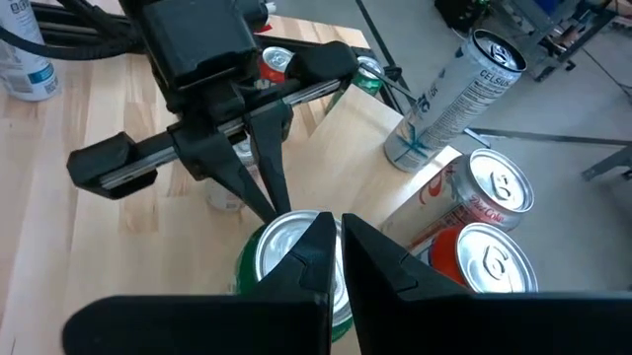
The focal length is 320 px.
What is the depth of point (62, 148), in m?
0.406
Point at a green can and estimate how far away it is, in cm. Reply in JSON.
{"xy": [365, 80], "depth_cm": 51.0}
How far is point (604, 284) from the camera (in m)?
1.834
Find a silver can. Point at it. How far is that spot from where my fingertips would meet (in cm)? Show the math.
Where the fingertips would meet: at (345, 228), depth ~ 10.9 cm
Silver can: at (484, 70), depth ~ 26.6 cm
Ahead = object depth - fingertip depth = 26.6 - 10.9 = 15.7 cm
Right of the fingertips ~ 13.1 cm
Down from the fingertips ~ -10.5 cm
Total distance = sqrt(ahead**2 + right**2 + down**2) = sqrt(15.7**2 + 13.1**2 + (-10.5)**2) = 23.0 cm
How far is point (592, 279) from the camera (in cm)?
182.2
